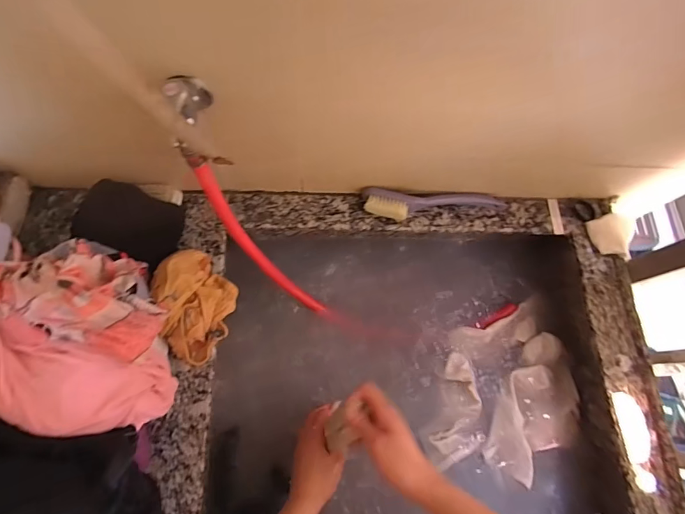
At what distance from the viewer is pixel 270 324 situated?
70.2 cm

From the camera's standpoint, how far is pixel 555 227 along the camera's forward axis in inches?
26.97

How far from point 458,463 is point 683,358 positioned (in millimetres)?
343

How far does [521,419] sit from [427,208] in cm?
37.2

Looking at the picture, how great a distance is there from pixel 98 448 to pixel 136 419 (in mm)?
58

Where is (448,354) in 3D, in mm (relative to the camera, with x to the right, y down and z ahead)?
(177, 164, 722)

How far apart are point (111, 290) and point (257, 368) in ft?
1.129

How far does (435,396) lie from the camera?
70.4 centimetres

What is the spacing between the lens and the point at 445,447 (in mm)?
681

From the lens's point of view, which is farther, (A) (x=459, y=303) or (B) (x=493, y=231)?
(A) (x=459, y=303)

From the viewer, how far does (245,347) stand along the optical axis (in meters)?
0.691

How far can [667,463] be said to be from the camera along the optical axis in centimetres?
58.8

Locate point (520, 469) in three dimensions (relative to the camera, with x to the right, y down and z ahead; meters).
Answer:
(0.272, 0.327, 0.678)

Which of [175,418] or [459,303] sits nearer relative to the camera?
[175,418]

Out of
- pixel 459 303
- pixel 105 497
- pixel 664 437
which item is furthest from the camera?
pixel 459 303

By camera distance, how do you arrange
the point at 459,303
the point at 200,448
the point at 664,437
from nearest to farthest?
the point at 200,448, the point at 664,437, the point at 459,303

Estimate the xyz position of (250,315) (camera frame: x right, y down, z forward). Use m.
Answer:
(-0.158, 0.099, 0.701)

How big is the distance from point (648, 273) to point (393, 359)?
39.5 cm

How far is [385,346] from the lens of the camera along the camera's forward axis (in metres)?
0.711

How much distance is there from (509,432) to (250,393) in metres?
0.420

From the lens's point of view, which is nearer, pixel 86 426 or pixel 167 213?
pixel 86 426

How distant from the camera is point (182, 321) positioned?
1.726 feet

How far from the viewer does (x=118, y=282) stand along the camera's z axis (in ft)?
1.288
